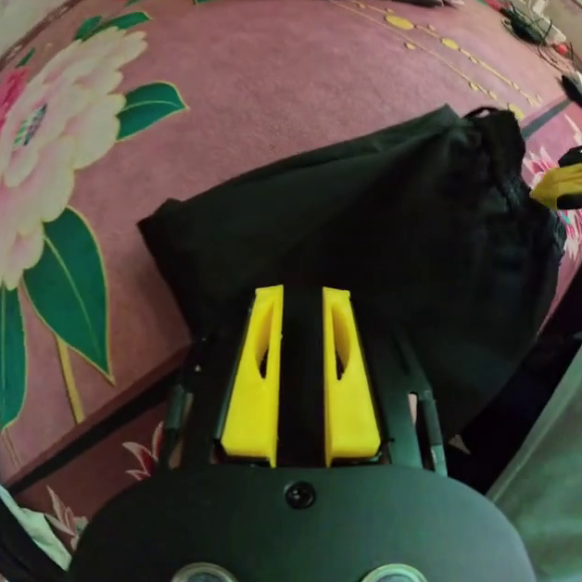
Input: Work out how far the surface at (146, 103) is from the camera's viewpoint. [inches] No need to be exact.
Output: Roughly 11 inches.
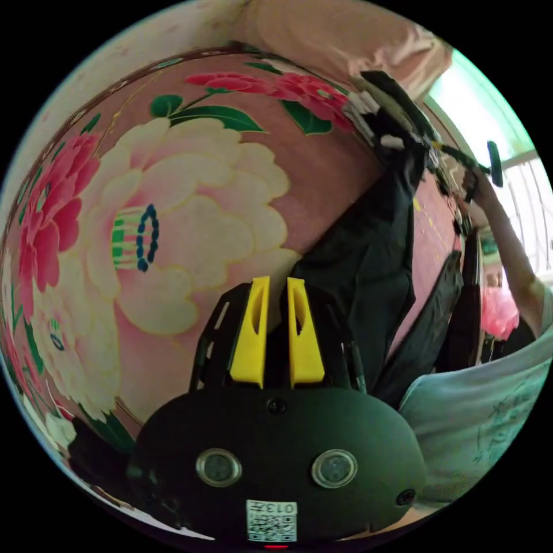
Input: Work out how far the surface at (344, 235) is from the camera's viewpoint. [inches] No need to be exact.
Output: Roughly 11 inches.
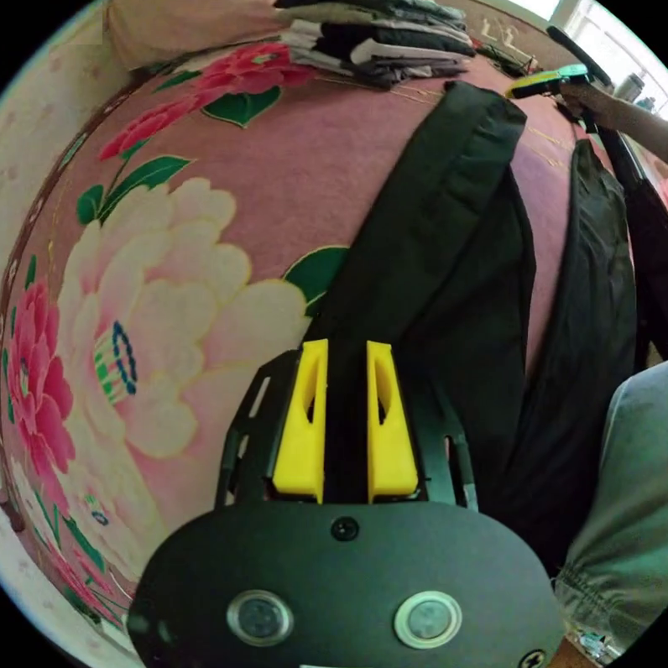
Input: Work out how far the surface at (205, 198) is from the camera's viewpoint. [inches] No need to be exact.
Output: Roughly 11 inches.
